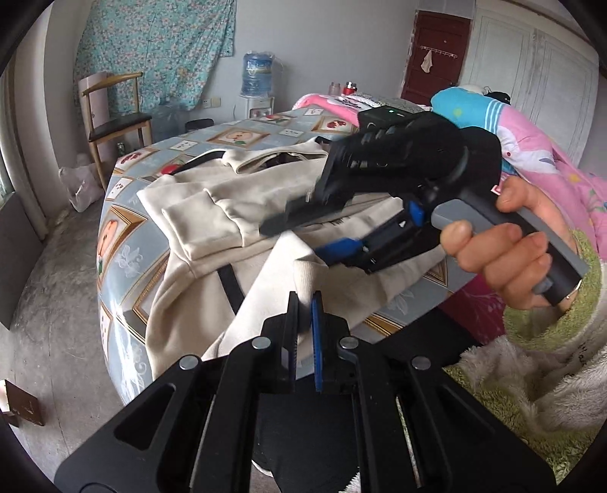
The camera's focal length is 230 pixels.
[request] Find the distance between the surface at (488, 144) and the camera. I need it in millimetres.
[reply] 102 mm.
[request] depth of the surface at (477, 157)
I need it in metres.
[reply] 0.105 m.
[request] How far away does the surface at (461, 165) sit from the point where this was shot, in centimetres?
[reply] 11.5 cm.
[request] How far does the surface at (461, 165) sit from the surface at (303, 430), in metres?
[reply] 0.240 m.
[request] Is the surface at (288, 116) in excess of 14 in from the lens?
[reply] Yes.
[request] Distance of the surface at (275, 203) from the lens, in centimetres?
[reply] 30.9 cm.
